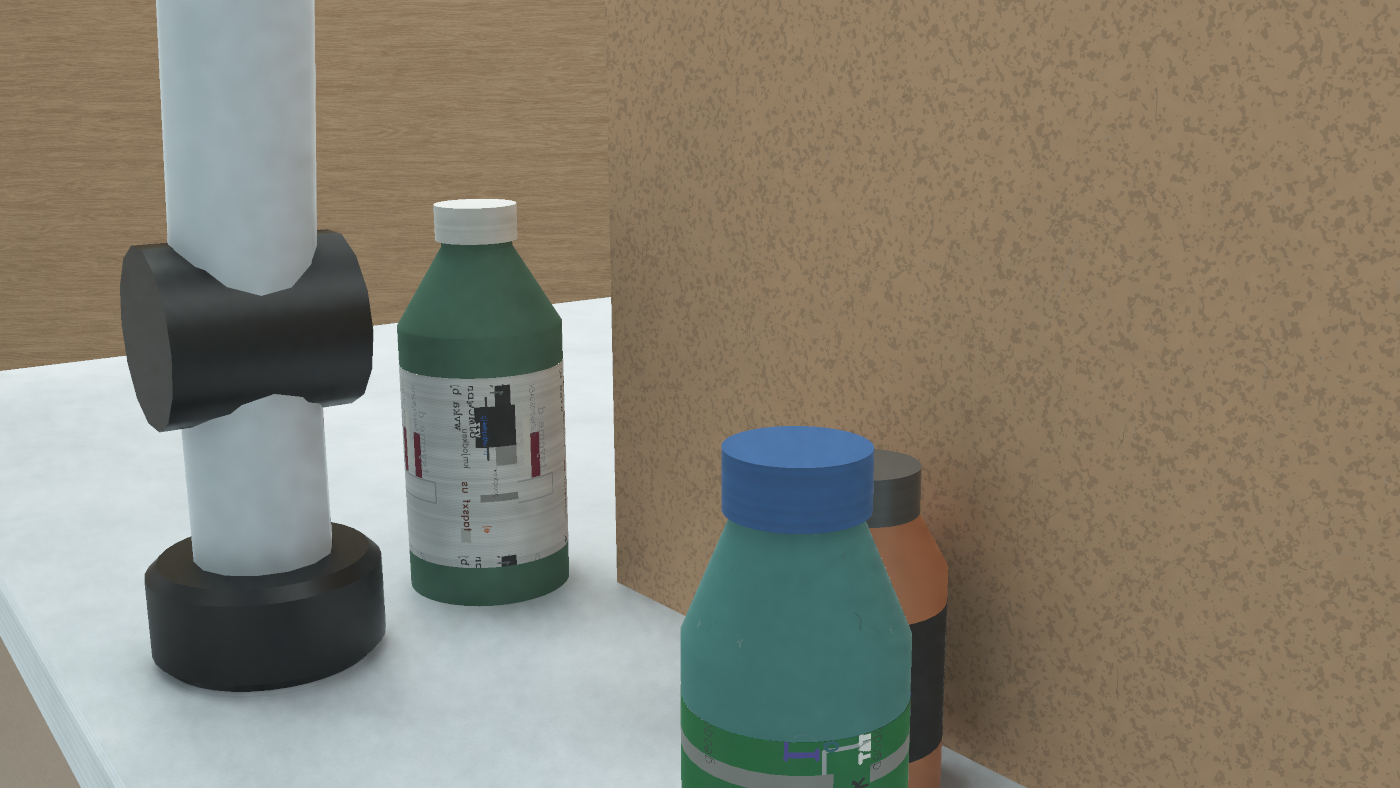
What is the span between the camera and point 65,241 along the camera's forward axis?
139.91 inches

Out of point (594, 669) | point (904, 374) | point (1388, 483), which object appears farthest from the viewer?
point (594, 669)

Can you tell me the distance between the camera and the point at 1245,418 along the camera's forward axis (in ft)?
1.126

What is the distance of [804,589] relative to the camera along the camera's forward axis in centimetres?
28.1

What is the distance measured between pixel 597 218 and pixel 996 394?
316.0cm

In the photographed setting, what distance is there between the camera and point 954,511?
42.2 centimetres

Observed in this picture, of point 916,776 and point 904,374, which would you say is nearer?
point 916,776

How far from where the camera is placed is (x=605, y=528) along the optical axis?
2.074 ft

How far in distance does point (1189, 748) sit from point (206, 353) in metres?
0.300

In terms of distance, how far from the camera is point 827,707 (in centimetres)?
28.1

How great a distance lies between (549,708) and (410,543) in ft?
0.400

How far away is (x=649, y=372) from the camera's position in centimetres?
53.2

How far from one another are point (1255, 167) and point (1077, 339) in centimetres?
6.6

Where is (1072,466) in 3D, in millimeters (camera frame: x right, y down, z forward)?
(97, 19, 386)

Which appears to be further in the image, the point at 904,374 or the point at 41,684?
the point at 41,684

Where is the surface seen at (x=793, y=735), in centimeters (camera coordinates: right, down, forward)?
(1.8, 6.5, 28.1)

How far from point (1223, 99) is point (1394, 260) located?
53mm

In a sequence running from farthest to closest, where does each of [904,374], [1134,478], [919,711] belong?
[904,374] > [919,711] > [1134,478]

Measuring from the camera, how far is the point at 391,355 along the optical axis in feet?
3.165

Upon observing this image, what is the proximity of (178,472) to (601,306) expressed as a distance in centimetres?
46.0

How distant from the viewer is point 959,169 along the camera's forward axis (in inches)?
15.78

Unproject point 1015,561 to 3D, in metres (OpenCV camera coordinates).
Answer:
(0.086, 0.046, 0.407)

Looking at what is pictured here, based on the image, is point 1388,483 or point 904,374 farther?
point 904,374
